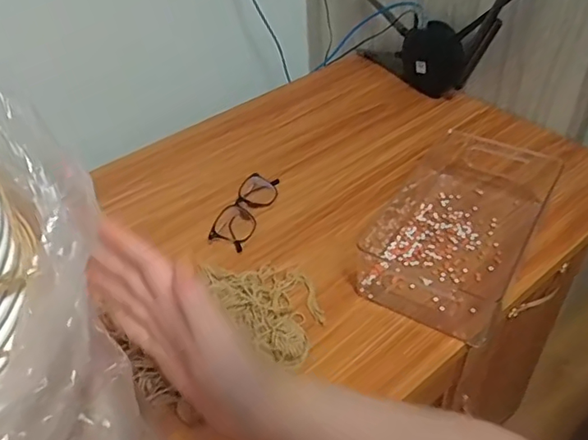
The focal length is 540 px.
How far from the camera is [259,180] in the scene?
755mm

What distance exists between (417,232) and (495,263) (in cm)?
9.7

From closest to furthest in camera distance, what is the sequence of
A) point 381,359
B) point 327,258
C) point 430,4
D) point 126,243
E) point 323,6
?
point 126,243 < point 381,359 < point 327,258 < point 430,4 < point 323,6

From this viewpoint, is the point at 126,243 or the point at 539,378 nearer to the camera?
the point at 126,243

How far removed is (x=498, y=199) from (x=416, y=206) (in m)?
0.104

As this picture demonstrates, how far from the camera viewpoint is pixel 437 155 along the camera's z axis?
0.748 meters

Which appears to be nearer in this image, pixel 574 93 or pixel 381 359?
pixel 381 359

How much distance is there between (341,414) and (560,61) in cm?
65.3

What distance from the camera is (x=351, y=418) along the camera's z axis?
358 mm

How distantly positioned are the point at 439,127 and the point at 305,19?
0.472 metres

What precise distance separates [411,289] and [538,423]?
1.029 metres

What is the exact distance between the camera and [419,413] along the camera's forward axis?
0.382 meters

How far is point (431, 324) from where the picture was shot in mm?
561

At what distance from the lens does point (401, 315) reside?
565 millimetres

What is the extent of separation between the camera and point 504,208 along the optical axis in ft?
2.218

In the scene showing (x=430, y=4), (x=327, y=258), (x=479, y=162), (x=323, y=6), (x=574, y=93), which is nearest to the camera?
(x=327, y=258)

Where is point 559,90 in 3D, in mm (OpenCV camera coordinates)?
(404, -197, 817)

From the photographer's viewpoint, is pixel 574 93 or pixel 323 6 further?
pixel 323 6

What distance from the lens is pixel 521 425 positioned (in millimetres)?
1381

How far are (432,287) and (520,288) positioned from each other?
95 millimetres

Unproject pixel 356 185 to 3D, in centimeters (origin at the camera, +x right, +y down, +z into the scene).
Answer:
(8.4, -4.8, 73.2)

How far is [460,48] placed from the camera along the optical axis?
0.854 metres

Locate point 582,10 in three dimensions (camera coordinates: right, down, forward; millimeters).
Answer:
(378, -275, 704)
